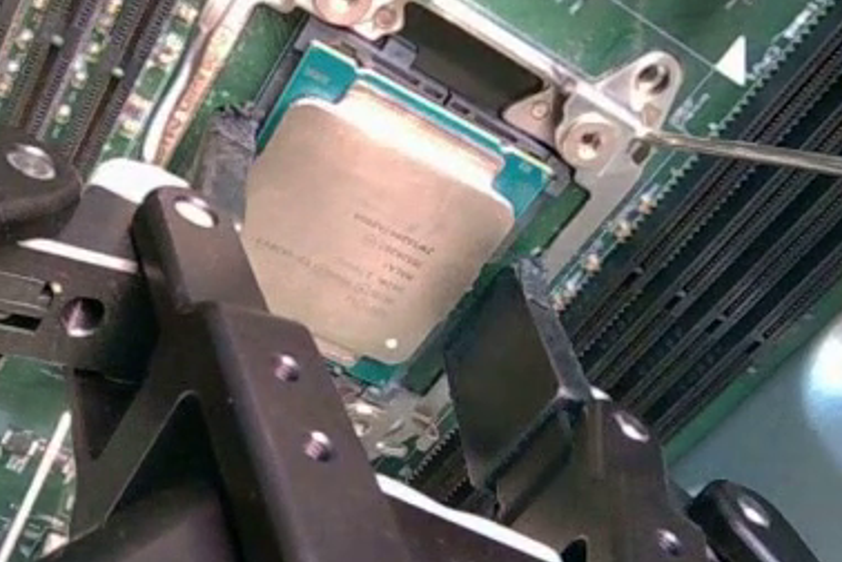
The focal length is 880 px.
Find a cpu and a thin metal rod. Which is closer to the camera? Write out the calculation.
Cpu: at (379, 224), depth ≈ 14.7 cm
Thin metal rod: at (836, 168), depth ≈ 11.0 cm
Compare the depths: 11.0 < 14.7
Closer to the camera: thin metal rod
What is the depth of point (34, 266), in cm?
9.9
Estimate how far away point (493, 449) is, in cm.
13.0
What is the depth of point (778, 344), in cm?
17.0
